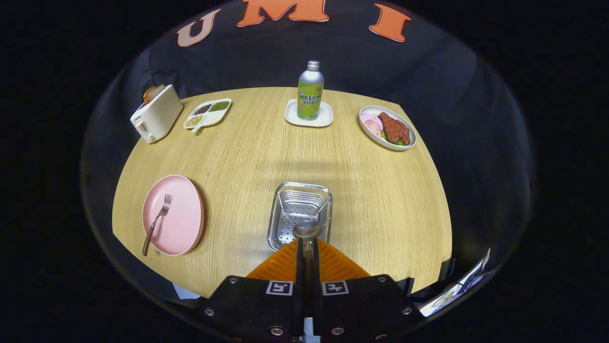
The small white coaster seen at [308, 120] — depth (mm)? 405
I need to know which is nearer the camera, the soda bottle seen at [310, 90] or the divided snack tray seen at [208, 113]. soda bottle
Depth reading at the pink plate seen at [183, 228] (mm)? 228
If you stretched a string from the wooden bench seen at [371, 200] straight to the soda bottle seen at [310, 90], how long would it be (mm)? 311
Checking: how far is the surface at [293, 127] from the divided snack tray seen at [208, 113] (mm)? 305
At what distance from the camera does the surface at [379, 105] appear (mm)? 504
nearer the camera? the surface at [416, 244] or the surface at [213, 152] surface at [416, 244]
Find the depth of the surface at [251, 191]. (Unit: mm) 294
